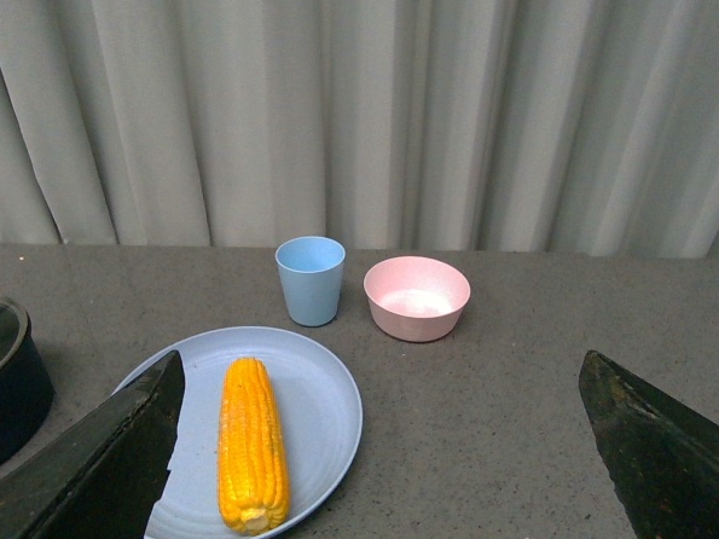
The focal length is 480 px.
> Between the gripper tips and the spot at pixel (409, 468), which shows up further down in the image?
The spot at pixel (409, 468).
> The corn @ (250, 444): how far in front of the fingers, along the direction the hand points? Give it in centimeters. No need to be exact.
16 centimeters.
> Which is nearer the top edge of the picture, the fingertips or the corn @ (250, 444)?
The fingertips.
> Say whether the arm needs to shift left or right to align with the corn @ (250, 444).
Left.
